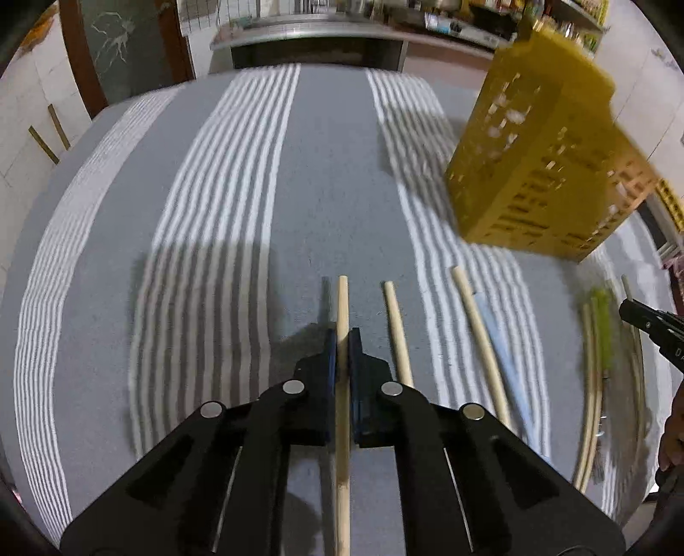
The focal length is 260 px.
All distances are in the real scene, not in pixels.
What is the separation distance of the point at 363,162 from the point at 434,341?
0.480ft

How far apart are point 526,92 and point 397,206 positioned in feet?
0.397

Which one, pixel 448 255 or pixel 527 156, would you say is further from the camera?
pixel 448 255

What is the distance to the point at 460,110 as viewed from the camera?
276 millimetres

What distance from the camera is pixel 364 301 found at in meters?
0.149

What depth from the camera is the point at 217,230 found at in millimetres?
161

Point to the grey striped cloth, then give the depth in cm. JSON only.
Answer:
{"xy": [213, 213], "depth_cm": 16.7}

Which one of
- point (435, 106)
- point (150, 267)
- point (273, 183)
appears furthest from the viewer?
point (435, 106)

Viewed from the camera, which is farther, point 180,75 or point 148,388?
point 180,75

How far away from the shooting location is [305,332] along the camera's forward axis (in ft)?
0.452

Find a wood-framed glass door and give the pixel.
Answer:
(124, 38)

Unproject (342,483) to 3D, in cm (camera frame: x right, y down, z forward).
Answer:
(0.1, 8.9, 8.6)

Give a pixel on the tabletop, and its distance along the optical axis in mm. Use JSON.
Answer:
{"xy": [334, 180], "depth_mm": 189}

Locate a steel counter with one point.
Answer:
(316, 36)

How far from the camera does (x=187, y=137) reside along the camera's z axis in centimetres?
20.7

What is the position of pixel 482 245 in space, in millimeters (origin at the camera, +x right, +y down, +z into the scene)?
(106, -20, 177)

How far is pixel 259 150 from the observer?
0.654ft

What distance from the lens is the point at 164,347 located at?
4.87 inches

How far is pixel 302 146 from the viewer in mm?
206

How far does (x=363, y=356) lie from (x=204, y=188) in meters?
0.169

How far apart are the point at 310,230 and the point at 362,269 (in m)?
0.042
